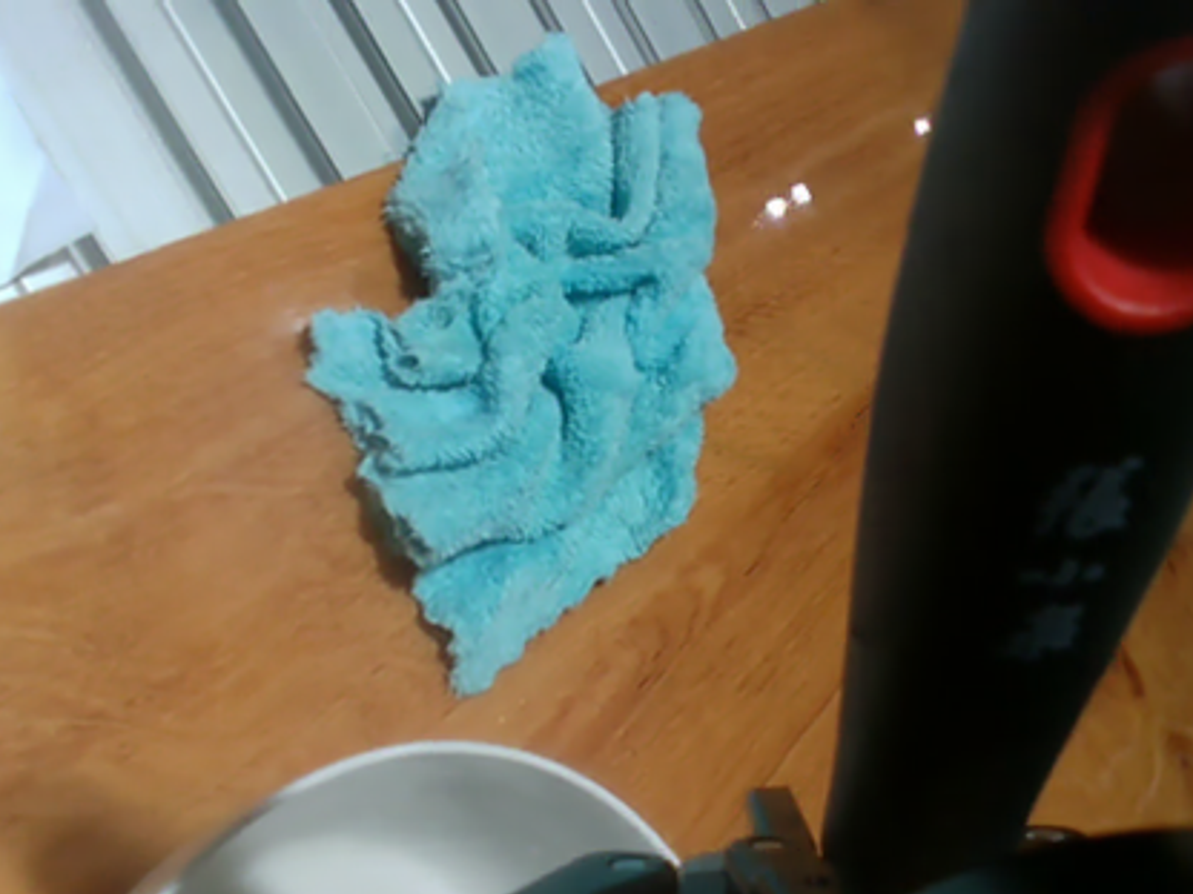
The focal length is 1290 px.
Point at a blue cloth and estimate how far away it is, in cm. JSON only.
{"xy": [523, 396], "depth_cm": 42.1}
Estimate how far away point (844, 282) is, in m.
0.594
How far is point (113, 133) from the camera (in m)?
0.391
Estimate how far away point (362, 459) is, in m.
0.410
